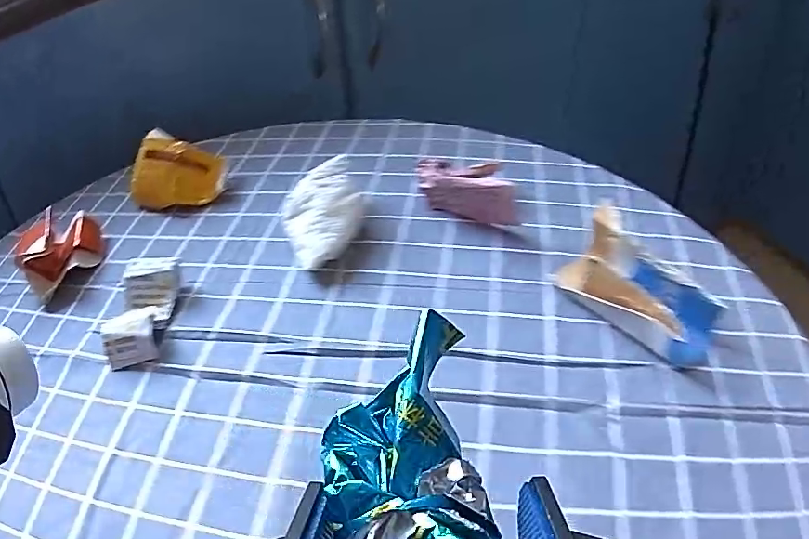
**How wide is the white bag seen at [321, 210] from the gripper's point of view?
A) 48mm B) 72mm**
A

**Which object lies further away from the lens, the blue checked cloth or the white bag seen at [321, 210]?
A) the white bag B) the blue checked cloth**
A

